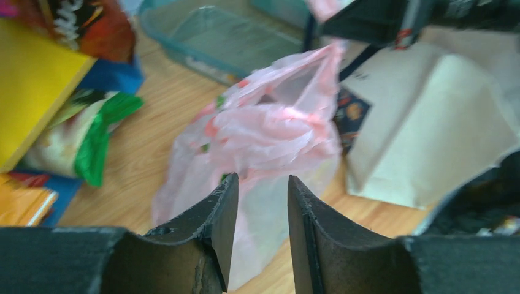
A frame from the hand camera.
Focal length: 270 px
Input: Depth reading at the bag at (432, 94)? Use mm. Just the number.
Output: 307
Input: how much do we shift the wrist sideways to center the fingers on the bag at (432, 94)
Use mm. Just the number. Positive means right.
Output: 197
